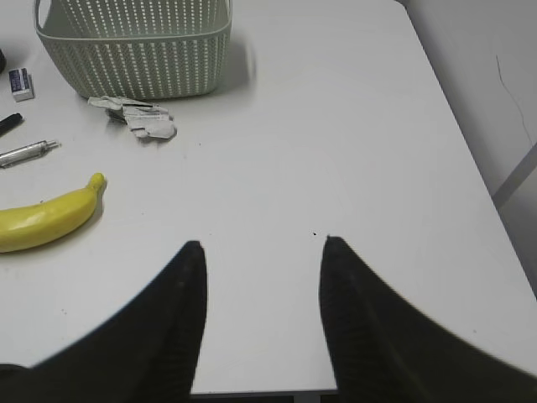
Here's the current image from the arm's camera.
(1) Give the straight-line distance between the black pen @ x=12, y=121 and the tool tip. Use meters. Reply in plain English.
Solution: The Euclidean distance from the gripper fingertips to the black pen @ x=12, y=121 is 0.440 meters.
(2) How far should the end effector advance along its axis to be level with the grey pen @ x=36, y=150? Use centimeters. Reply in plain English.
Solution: In the gripper's forward direction, the gap from the tips to the grey pen @ x=36, y=150 measures 31.0 centimeters.
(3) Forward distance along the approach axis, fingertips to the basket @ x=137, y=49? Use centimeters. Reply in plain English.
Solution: The axial distance from the jaws to the basket @ x=137, y=49 is 34.8 centimeters.
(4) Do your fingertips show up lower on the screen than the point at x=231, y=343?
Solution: No.
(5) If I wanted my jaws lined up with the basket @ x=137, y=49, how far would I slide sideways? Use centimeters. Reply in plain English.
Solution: The left-right offset of the basket @ x=137, y=49 with respect to the end effector is 12.5 centimeters left.
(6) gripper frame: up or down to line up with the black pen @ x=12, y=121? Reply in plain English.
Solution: For pointing at the black pen @ x=12, y=121, the required vertical shift in gripper coordinates is down.
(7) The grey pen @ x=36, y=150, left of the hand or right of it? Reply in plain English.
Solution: From the hand's current position, the grey pen @ x=36, y=150 is to the left.
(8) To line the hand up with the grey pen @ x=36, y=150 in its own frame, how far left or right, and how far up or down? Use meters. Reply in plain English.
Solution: The alignment correction needed for the grey pen @ x=36, y=150 in the gripper frame is 0.230 meters left and 0.069 meters down.
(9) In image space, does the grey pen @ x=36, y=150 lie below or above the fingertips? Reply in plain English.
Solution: The grey pen @ x=36, y=150 appears above the fingertips in the photo.
